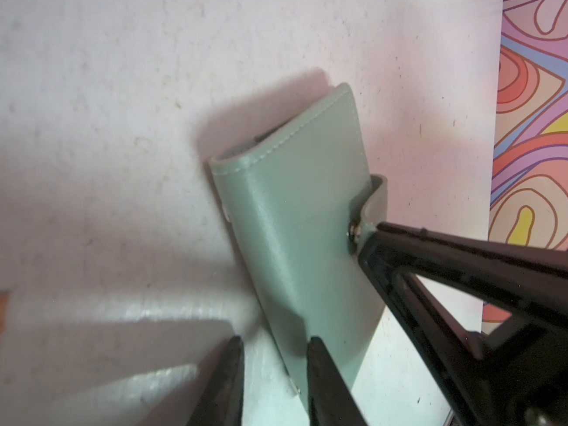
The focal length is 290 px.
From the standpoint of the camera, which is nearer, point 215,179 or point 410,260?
point 215,179

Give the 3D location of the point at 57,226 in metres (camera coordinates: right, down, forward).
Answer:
(-0.047, 0.002, 0.059)

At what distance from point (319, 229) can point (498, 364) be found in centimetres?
8.1

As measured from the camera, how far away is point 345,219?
0.12 m

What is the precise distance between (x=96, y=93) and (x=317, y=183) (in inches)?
2.62

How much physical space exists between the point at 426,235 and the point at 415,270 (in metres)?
0.01

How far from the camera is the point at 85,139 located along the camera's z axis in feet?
0.20

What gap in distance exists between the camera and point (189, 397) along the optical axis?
89 millimetres

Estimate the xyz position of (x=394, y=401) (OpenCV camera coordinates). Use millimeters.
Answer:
(79, 126, 225)

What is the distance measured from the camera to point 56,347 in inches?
2.44

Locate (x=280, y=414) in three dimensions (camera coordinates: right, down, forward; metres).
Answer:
(-0.001, 0.075, 0.123)

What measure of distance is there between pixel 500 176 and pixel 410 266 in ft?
2.07

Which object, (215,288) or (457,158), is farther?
(457,158)

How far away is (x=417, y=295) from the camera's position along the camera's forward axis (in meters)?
0.12

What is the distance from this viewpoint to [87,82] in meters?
0.06

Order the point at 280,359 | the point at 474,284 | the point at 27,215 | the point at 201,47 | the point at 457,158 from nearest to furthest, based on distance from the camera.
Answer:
the point at 27,215, the point at 201,47, the point at 474,284, the point at 280,359, the point at 457,158

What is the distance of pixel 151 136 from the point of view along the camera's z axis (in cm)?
7.0

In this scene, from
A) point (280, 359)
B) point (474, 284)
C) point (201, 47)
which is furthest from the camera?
point (280, 359)

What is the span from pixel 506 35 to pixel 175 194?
2.536 feet

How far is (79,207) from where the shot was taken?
0.201 feet

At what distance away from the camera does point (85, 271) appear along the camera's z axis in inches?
2.53

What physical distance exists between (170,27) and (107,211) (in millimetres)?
45

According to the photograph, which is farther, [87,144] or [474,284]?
[474,284]
